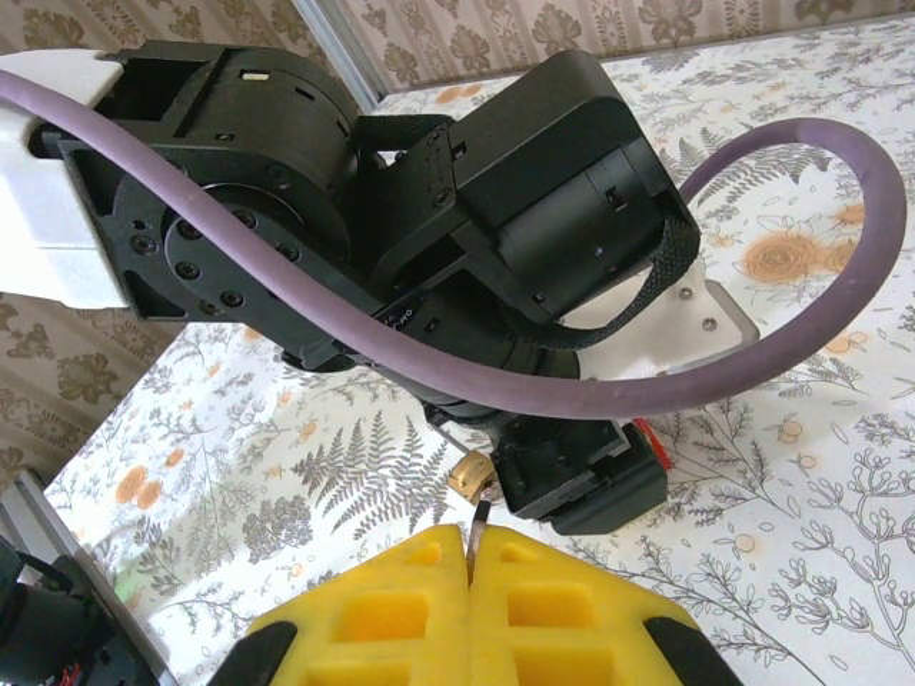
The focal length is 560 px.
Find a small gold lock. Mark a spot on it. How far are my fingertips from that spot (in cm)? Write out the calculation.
Where the fingertips would meet: at (468, 555), depth ≈ 9.3 cm
Small gold lock: at (472, 475), depth ≈ 36.1 cm
Ahead = object depth − fingertip depth = 36.1 − 9.3 = 26.8 cm
Right of the fingertips ≈ 0.6 cm
Down from the fingertips ≈ 5.0 cm
Total distance = √(ahead² + right² + down²) = √(26.8² + 0.6² + 5.0²) = 27.3 cm
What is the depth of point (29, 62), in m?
0.149
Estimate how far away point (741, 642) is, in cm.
25.6
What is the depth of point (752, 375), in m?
0.098
